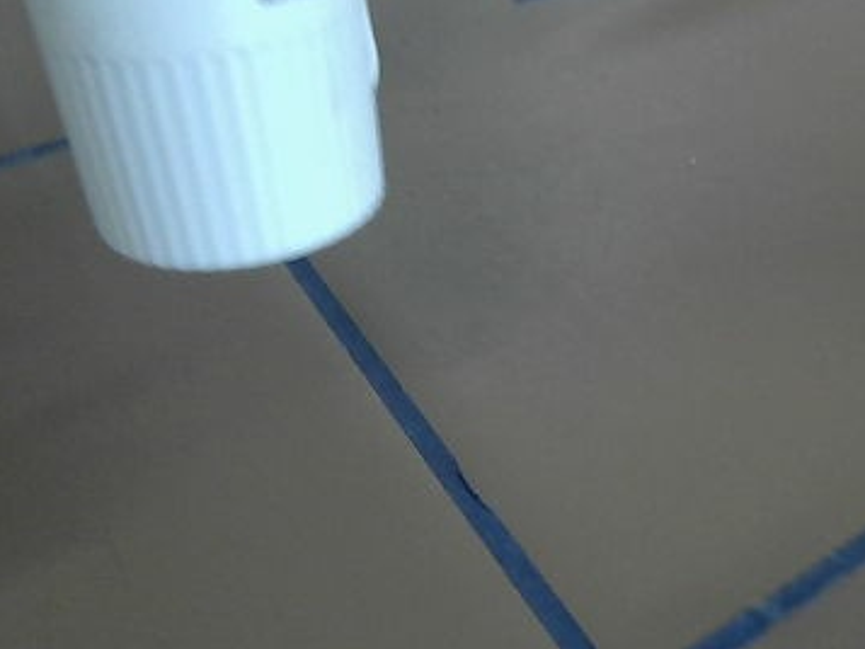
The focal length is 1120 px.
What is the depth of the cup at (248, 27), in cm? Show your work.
Actual span ≈ 8.9 cm
Endpoints: (44, 63), (366, 7)
Span in the image = √((366 - 44)² + (63 - 7)²) = 327 px
Distance from the camera = focal length · actual span / span in the image = 1120 · 8.9 / 327 = 30.5 cm
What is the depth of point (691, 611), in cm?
37.0
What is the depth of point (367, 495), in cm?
40.6
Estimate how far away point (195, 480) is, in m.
0.411
